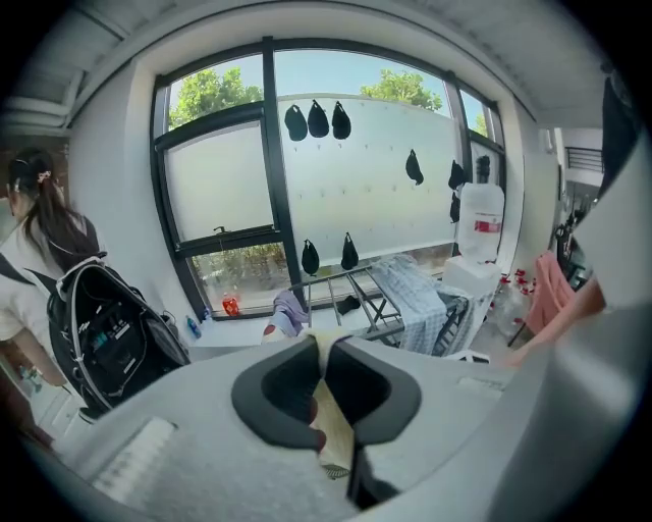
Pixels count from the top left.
How far off is the point at (429, 134) from whoever took this picture?
[A] 422 millimeters
[B] 4346 millimeters
[C] 1998 millimeters
[D] 918 millimeters
=> [D]
the depth at the point at (379, 171)?
[A] 698 millimeters
[B] 1442 millimeters
[C] 486 millimeters
[D] 1003 millimeters
=> [D]
please estimate depth for the point at (401, 158)
[A] 3940 millimeters
[B] 7896 millimeters
[C] 1966 millimeters
[D] 981 millimeters
=> [D]
So how far away from us is the point at (326, 183) in this picture?
[A] 993 millimeters
[B] 2106 millimeters
=> [A]
is the camera less than 2300 millimeters away from the point at (329, 195)
[A] Yes
[B] No
=> [A]
What's the spatial distance between the point at (346, 209) and the point at (329, 195)?
[A] 289 millimeters
[B] 514 millimeters
[C] 91 millimeters
[D] 163 millimeters
=> [D]
The point at (219, 245) is how far from the camera?
[A] 543 millimeters
[B] 958 millimeters
[C] 2982 millimeters
[D] 1690 millimeters
=> [B]
